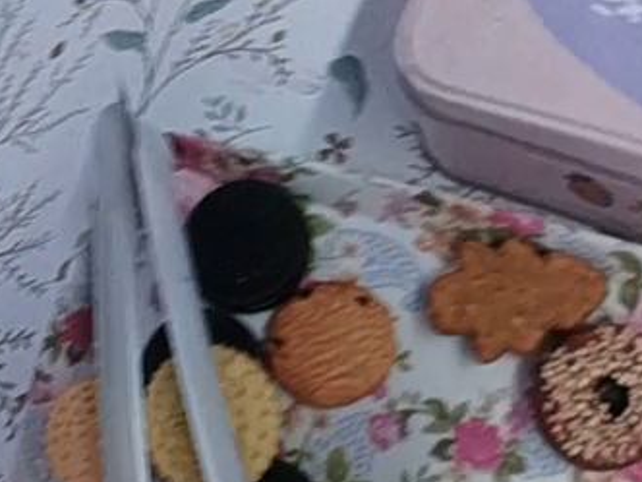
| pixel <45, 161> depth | 273 mm. |
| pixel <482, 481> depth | 191 mm. |
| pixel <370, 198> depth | 218 mm. |
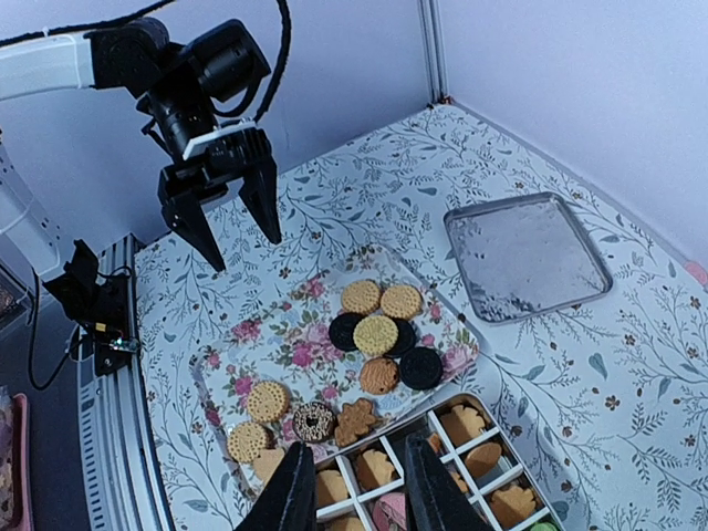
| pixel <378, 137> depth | 693 mm. |
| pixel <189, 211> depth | 300 mm. |
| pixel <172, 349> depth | 471 mm. |
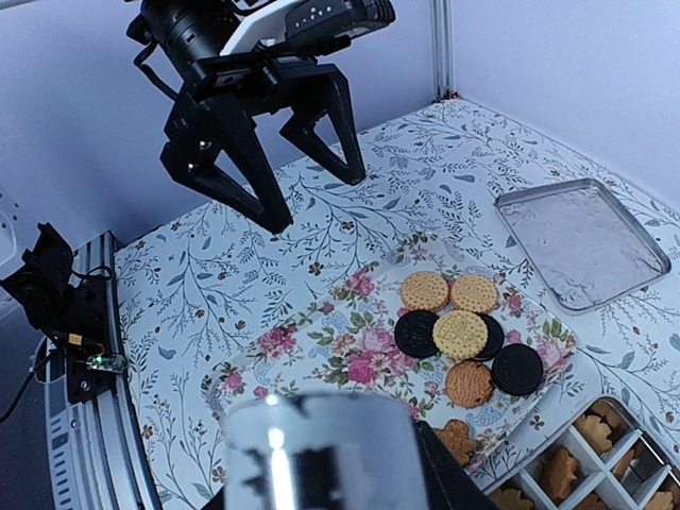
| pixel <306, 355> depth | 327 mm. |
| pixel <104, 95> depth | 421 mm. |
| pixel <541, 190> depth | 430 mm. |
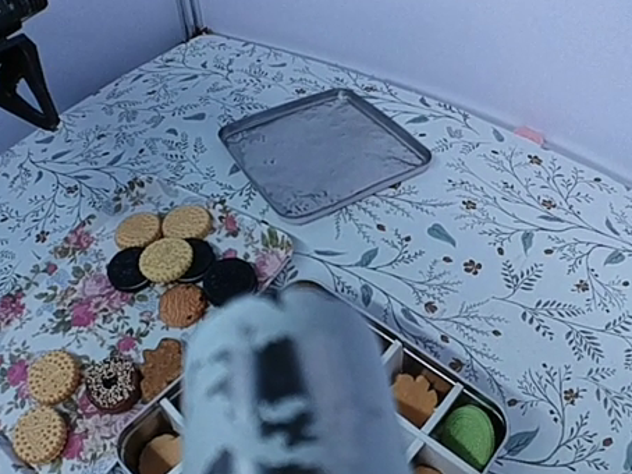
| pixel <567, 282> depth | 389 mm. |
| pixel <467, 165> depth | 503 mm. |
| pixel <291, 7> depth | 685 mm. |
